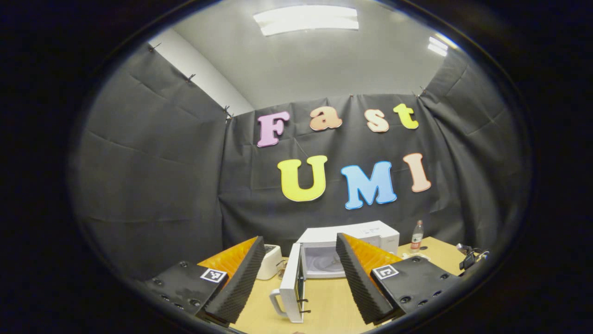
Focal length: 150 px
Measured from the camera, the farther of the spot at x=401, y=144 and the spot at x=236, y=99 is the spot at x=236, y=99.
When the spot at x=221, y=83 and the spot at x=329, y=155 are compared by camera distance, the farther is the spot at x=221, y=83.
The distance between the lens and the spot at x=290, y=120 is 1.190 meters.
